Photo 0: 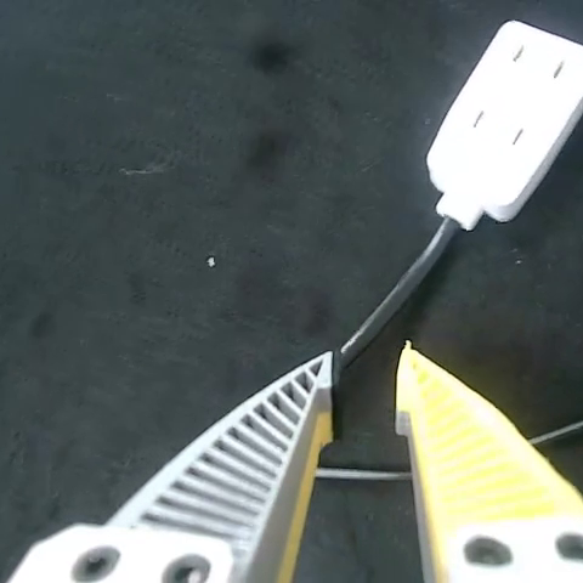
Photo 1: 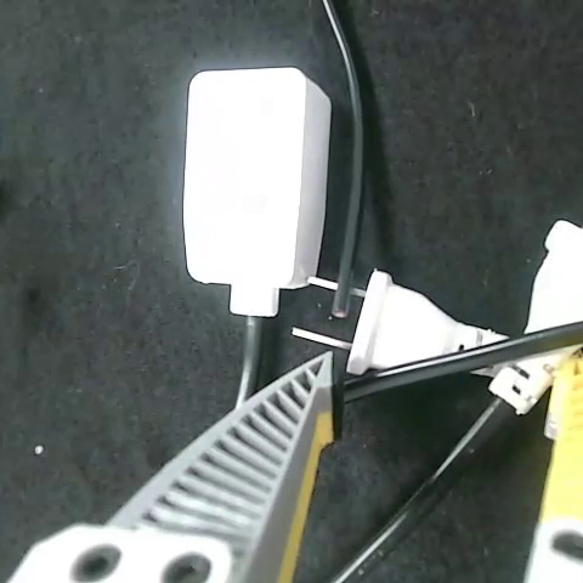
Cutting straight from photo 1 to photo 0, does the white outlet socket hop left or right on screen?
right
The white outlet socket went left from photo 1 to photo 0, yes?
no
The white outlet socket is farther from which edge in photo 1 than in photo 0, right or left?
right
